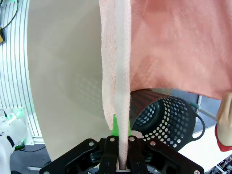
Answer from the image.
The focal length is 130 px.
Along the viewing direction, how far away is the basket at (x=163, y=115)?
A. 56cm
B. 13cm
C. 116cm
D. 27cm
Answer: A.
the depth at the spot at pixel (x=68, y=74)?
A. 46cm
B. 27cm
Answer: A.
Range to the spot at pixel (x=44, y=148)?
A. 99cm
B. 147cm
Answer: B.
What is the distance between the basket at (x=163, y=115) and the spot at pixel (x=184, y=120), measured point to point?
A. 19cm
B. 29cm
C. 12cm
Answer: C.
